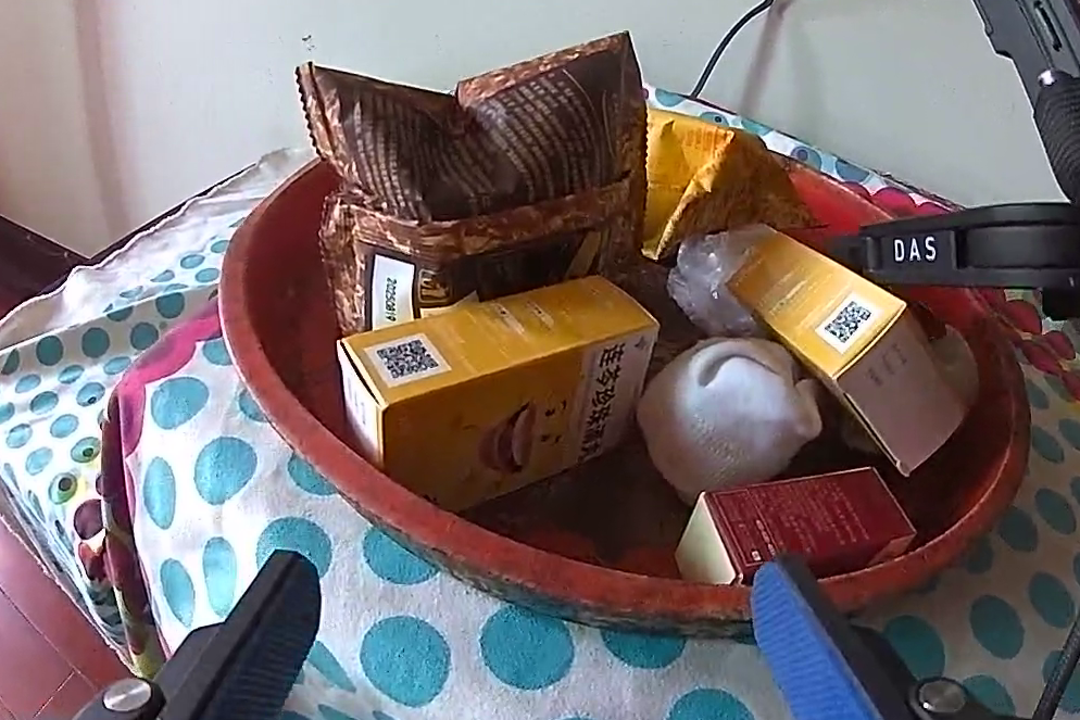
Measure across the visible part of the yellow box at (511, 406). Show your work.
Real size ≈ 5.6 cm
Edges: (483, 303), (532, 481)
Size in the image = √((532 − 483)² + (481 − 303)²) = 185 px
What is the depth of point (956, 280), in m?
0.137
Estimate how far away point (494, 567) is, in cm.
13.7
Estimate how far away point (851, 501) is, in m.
0.171
